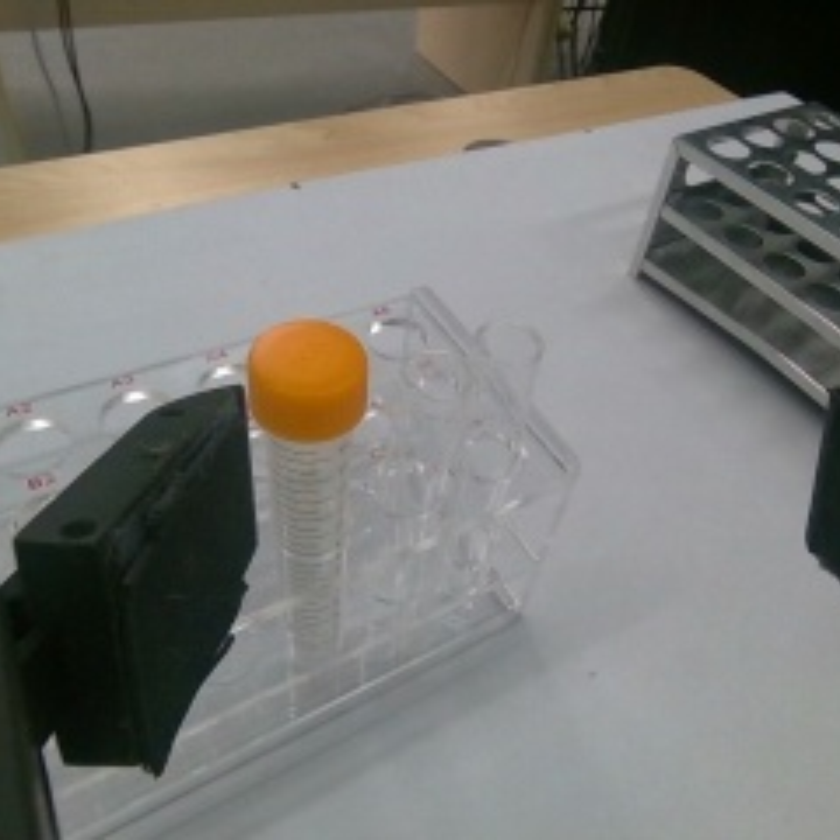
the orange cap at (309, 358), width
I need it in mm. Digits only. 19
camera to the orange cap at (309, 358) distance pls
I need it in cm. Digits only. 13
